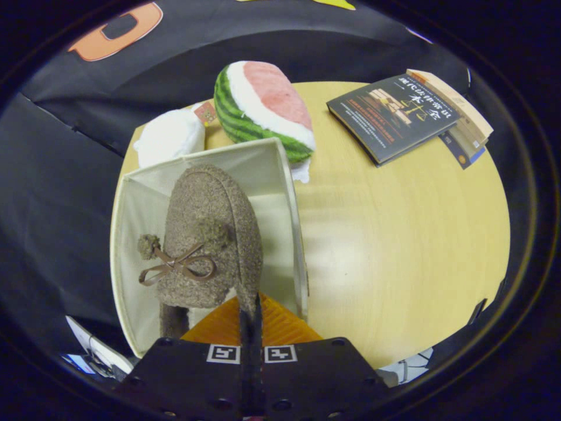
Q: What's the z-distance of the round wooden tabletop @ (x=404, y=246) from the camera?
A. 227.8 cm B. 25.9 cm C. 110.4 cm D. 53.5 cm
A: B
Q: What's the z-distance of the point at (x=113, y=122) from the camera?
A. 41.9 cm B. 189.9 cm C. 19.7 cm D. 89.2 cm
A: A
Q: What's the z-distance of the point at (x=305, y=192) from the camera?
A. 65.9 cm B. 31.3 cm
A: B
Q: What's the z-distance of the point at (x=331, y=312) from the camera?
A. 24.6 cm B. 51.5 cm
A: A
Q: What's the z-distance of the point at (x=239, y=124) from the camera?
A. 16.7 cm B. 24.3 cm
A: B
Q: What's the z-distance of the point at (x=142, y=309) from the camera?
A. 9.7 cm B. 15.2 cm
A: B
